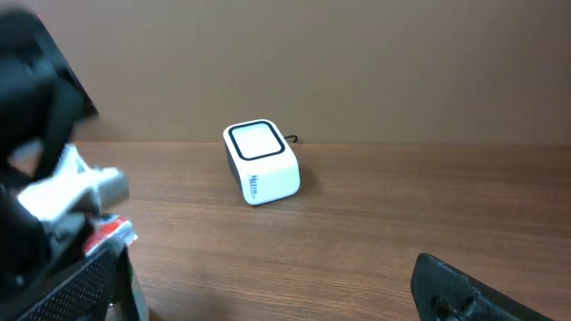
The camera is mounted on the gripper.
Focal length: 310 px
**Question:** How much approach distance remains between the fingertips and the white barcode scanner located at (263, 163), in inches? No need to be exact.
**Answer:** 13

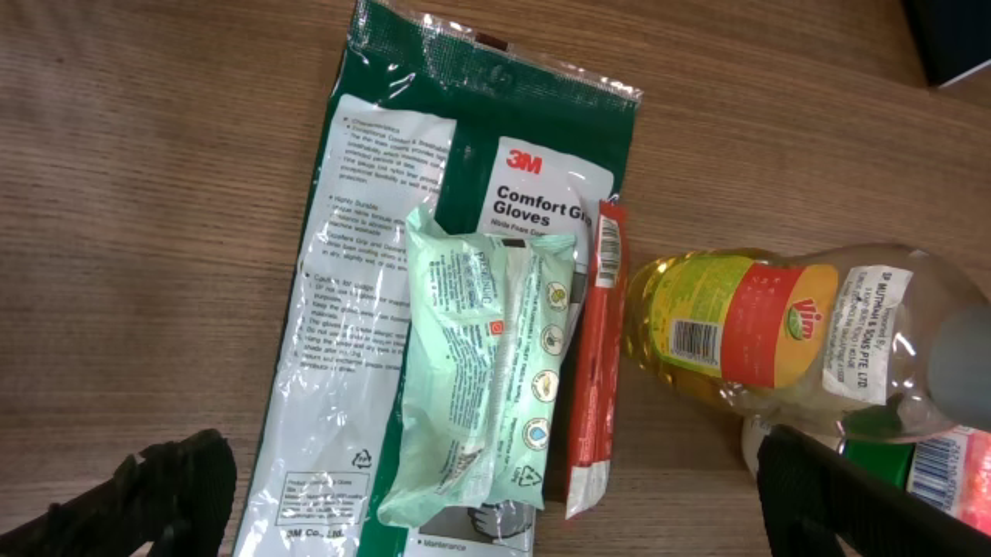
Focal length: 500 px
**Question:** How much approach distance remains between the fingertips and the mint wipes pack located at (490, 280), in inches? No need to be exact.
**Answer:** 4

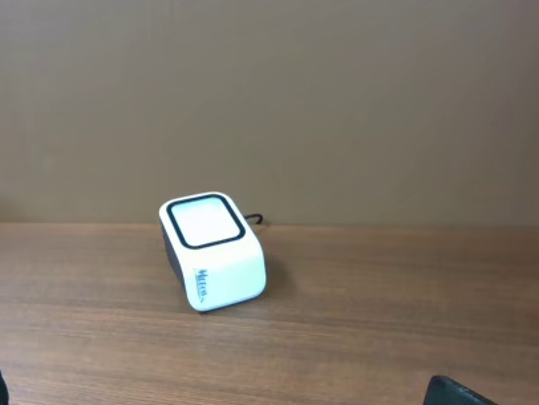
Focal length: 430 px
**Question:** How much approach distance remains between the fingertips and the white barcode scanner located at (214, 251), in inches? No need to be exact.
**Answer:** 13

